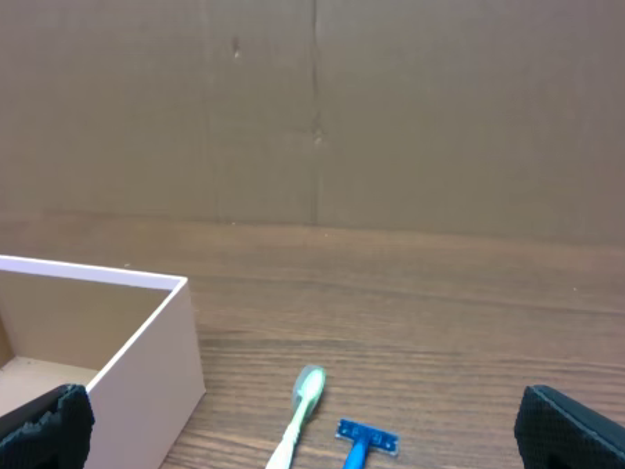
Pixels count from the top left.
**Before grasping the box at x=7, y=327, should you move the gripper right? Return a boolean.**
false

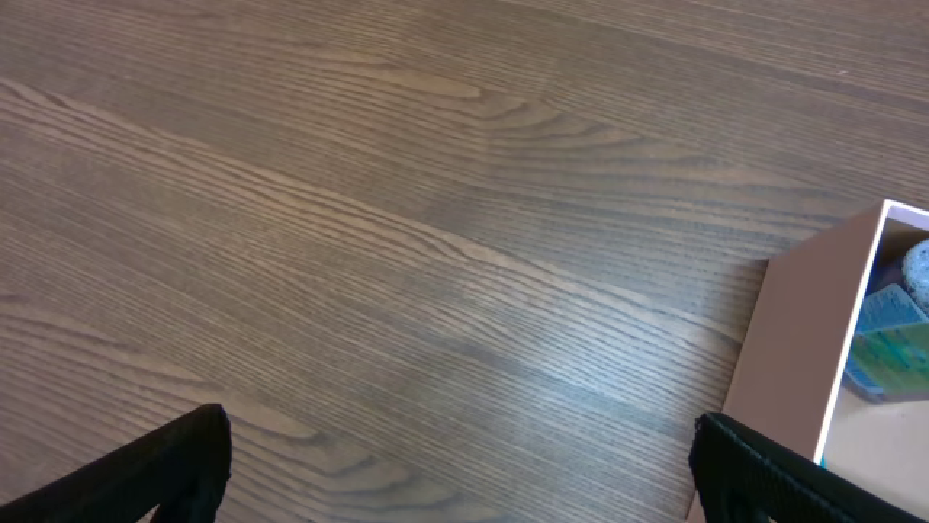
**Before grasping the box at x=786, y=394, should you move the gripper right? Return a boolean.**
true

